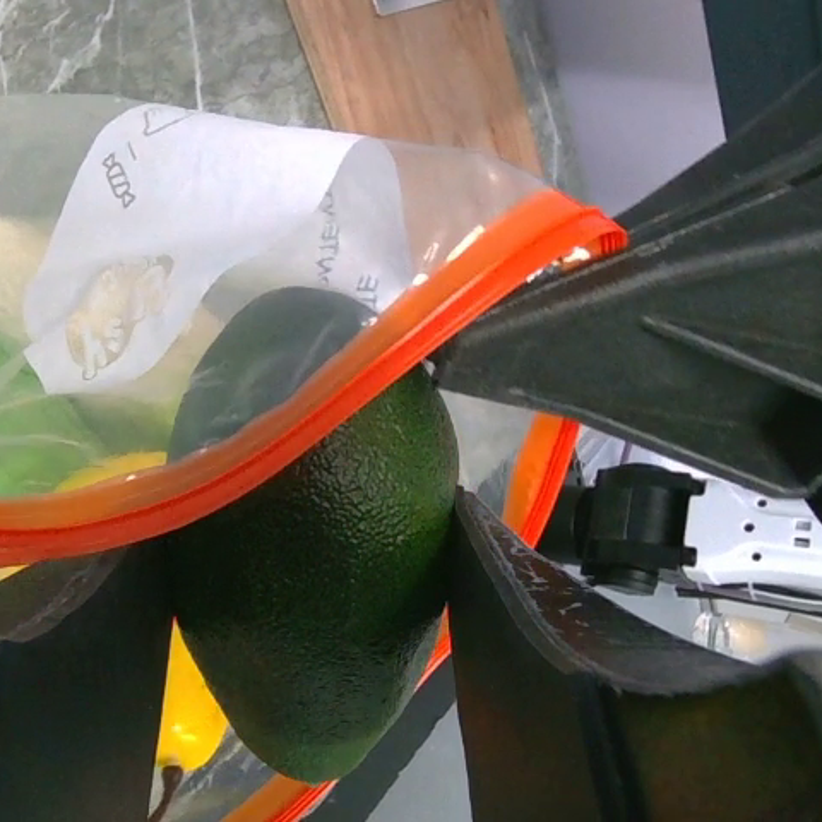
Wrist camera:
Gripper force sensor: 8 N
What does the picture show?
A dark green avocado between black gripper fingers at the mouth of a clear, orange-edged zip bag.
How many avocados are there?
Just one
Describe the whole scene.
Black gripper fingers surround a dark green avocado at the opening of a clear bag with an orange zip edge. Inside the bag are a white printed label and some yellow and green items. Behind it are a grey marbled surface, a wooden board and some white and black equipment.
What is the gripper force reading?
The gripper force reading is 8 N.
